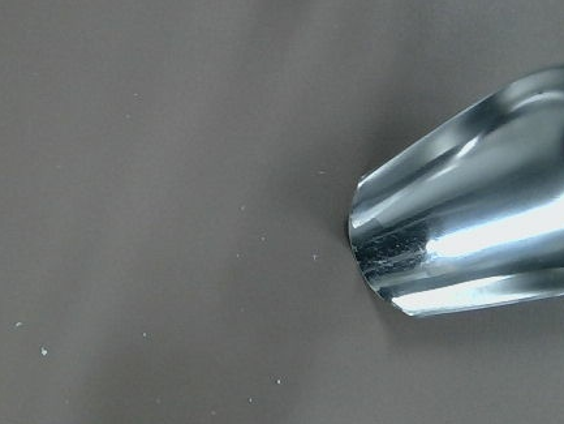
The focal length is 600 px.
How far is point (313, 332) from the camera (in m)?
0.296
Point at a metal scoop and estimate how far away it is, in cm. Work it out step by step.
Location: (545, 192)
Opposite edges: (502, 89), (536, 297)
Span in the image = √((536 - 502)² + (297 - 89)²) = 211 px
Real span ≈ 9.7 cm
Distance from the camera = focal length · real span / span in the image = 600 · 9.7 / 211 = 27.6 cm
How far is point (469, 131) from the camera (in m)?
0.284
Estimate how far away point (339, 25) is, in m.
0.314
